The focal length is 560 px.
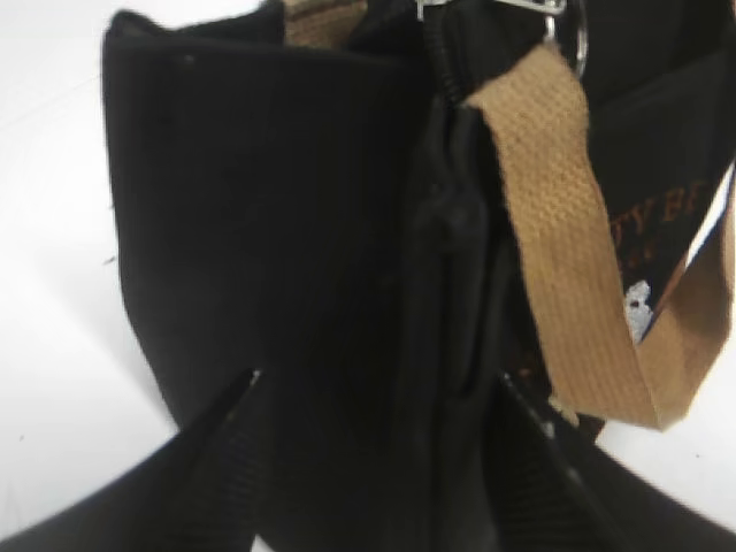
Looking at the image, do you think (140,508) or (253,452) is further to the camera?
(253,452)

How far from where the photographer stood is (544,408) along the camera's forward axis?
99mm

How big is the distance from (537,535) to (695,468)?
0.148 meters

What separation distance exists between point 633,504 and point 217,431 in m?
0.060

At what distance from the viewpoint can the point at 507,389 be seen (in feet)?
0.348

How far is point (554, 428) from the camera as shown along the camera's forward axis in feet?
0.303

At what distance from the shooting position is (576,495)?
0.244 feet

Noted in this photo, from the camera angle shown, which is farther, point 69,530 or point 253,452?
point 253,452

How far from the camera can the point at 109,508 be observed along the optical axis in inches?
2.71

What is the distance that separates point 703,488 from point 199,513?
0.628 feet

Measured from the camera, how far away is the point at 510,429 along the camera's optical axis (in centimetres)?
10.0

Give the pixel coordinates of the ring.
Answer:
(579, 40)

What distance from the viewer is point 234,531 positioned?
0.301ft

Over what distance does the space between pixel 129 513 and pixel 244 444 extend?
0.093 feet

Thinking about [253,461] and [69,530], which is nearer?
[69,530]

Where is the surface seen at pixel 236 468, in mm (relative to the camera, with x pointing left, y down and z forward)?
(22, 34, 91)

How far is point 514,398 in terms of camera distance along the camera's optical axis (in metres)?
0.102

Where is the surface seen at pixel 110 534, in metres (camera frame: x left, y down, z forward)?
(0.029, 0.030, 0.063)
